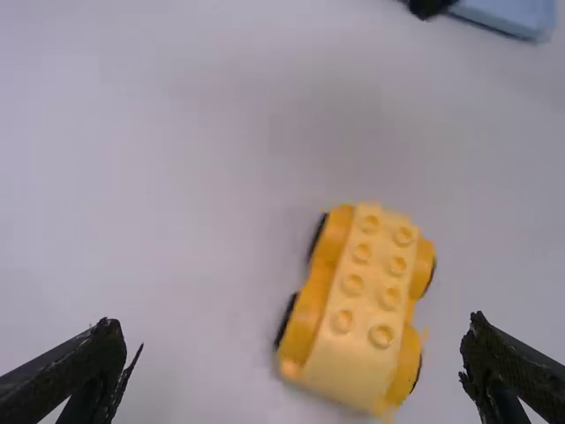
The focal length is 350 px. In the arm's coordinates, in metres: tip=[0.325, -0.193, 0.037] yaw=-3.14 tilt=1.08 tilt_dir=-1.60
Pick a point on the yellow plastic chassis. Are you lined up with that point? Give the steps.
Yellow plastic chassis: at (364, 305)
Going straight down, the gripper lands at: (281, 387)
Error right in the picture ≈ 0.032 m
Error up in the picture ≈ 0.024 m
Picture right, in the arm's axes = (cos(yaw), sin(yaw)) = (cos(-3.14), sin(-3.14)) = (-1.000, -0.002)
Picture up, in the arm's axes = (-sin(yaw), cos(yaw)) = (0.002, -1.000)
Move = error right * picture right + error up * picture up = 0.032 * (-1.000, -0.002) + 0.024 * (0.002, -1.000) = (-0.032, -0.024) m
Goal = tip + move = (0.325, -0.193) + (-0.032, -0.024) = (0.293, -0.217) m
Length of the move = sqrt((-0.032)^2 + (-0.024)^2) = 0.040 m
Lined up (within 0.02 m)? 0.040 >= 0.02, so no
